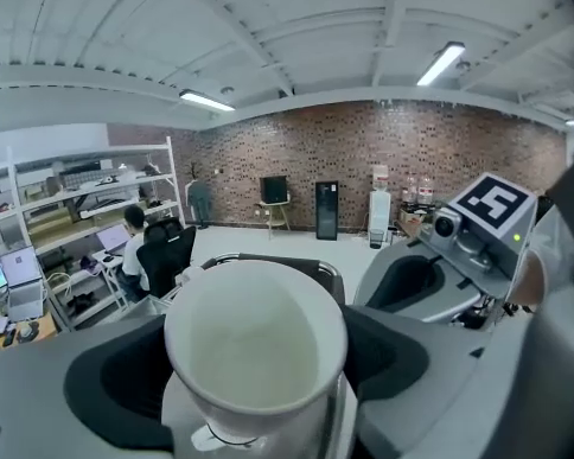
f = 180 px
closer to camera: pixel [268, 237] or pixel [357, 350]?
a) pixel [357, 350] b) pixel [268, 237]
a
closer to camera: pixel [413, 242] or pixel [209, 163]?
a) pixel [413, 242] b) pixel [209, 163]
a
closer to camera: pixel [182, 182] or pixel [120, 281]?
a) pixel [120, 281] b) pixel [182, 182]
a
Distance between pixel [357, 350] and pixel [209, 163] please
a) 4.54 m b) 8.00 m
a
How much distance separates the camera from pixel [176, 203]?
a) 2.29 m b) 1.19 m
a
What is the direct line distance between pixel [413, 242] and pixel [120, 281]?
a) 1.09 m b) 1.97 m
b
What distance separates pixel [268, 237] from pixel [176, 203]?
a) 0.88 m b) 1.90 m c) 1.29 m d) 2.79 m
b
